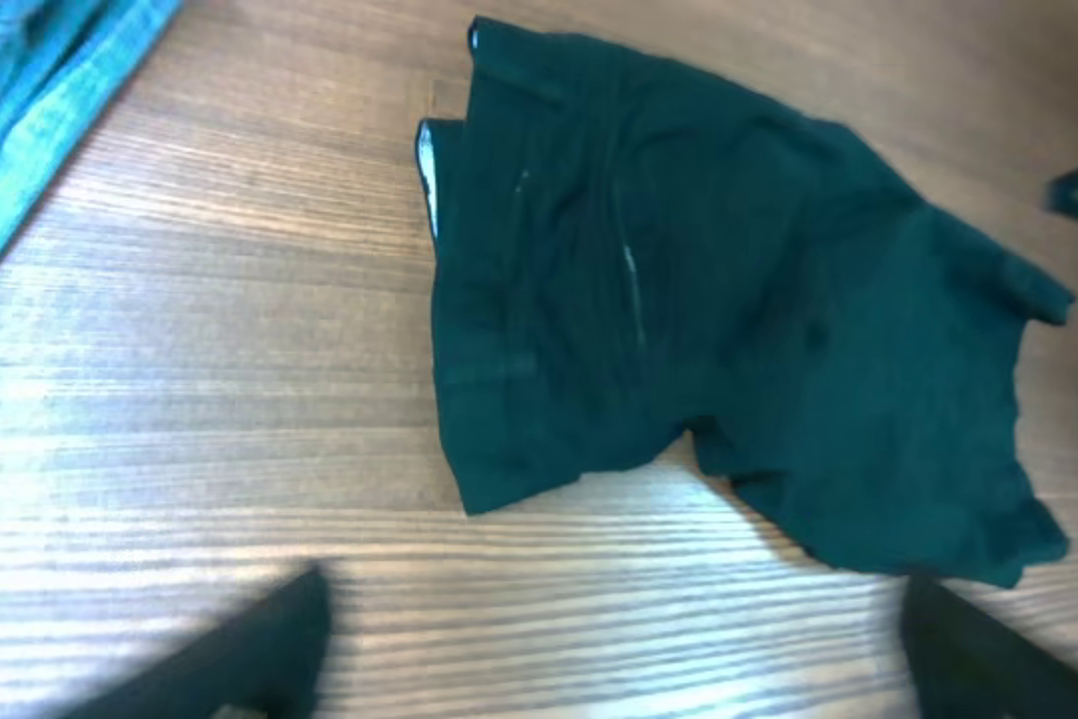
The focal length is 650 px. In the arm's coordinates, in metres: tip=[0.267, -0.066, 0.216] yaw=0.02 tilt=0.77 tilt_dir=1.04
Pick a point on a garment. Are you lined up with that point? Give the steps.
Garment: at (709, 280)
Where the gripper would land, going straight down: (390, 513)
Error right in the image: about 0.175 m
Error up in the image: about 0.136 m
Image right, in the arm's axes = (cos(yaw), sin(yaw)) = (cos(0.02), sin(0.02)) = (1.000, 0.020)
Image up, in the arm's axes = (-sin(yaw), cos(yaw)) = (-0.020, 1.000)
Move = error right * image right + error up * image up = 0.175 * (1.000, 0.020) + 0.136 * (-0.020, 1.000) = (0.172, 0.140) m
Goal = tip + move = (0.267, -0.066) + (0.172, 0.140) = (0.439, 0.074) m
Distance to move = sqrt(0.172^2 + 0.140^2) = 0.222 m
Lined up (within 0.02 m)? 0.222 >= 0.02, so no
